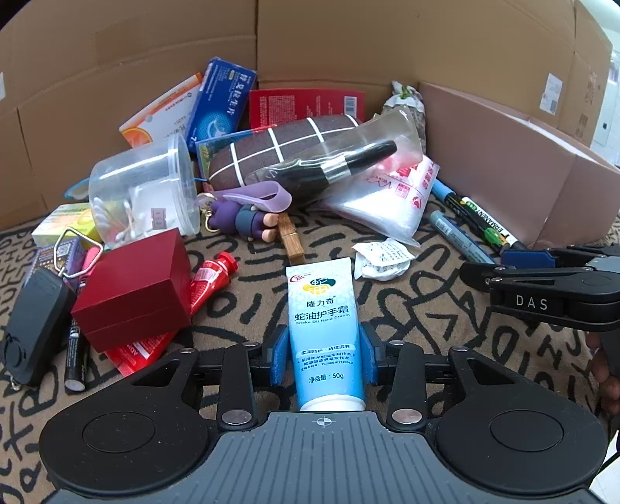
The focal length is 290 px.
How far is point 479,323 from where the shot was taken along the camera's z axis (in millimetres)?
178

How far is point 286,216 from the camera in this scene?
24.1 cm

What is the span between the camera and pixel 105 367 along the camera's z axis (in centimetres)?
13.8

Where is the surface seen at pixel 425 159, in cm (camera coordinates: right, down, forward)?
(10.4, -10.4, 26.4)

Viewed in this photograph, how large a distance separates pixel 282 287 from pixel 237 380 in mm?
123

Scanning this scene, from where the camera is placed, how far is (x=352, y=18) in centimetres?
26.2

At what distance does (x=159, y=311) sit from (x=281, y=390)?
76 millimetres

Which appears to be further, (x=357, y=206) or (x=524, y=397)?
(x=357, y=206)

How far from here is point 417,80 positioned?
1.112 feet

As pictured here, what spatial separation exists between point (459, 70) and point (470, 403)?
46.9 centimetres

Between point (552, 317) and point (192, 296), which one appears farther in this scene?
point (192, 296)

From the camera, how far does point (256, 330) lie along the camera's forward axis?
17.1 centimetres

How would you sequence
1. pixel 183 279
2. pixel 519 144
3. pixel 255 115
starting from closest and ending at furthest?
pixel 183 279
pixel 519 144
pixel 255 115

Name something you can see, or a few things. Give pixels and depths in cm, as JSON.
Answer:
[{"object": "cardboard back wall", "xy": [348, 43], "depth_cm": 28.6}, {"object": "patterned mat", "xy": [406, 305], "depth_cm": 19.0}]

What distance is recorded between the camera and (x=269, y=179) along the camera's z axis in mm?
228

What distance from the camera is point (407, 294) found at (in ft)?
0.65

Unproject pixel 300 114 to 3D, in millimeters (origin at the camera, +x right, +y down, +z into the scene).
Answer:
(-24, -169, 298)

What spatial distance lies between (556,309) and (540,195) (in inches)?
6.10
